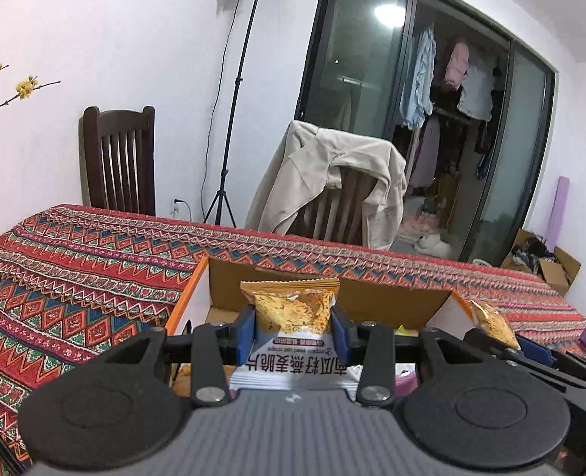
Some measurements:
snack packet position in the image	(x=292, y=331)
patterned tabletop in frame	yes
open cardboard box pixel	(x=376, y=297)
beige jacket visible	yes
